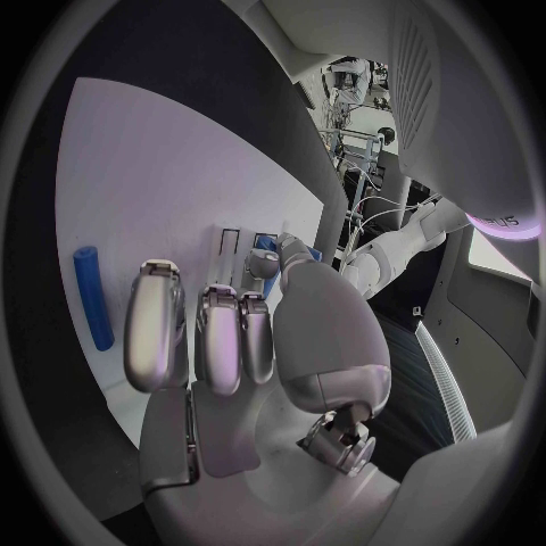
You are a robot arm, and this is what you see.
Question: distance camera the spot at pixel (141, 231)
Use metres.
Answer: About 0.077 metres

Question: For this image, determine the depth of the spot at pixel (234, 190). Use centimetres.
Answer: About 13.0 centimetres

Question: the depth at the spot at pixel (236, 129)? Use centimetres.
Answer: About 11.0 centimetres

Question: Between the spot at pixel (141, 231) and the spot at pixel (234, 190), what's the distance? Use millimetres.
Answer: About 83 millimetres

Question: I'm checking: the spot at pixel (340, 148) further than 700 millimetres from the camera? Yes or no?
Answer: Yes

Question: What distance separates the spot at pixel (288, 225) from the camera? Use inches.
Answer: About 8.8 inches

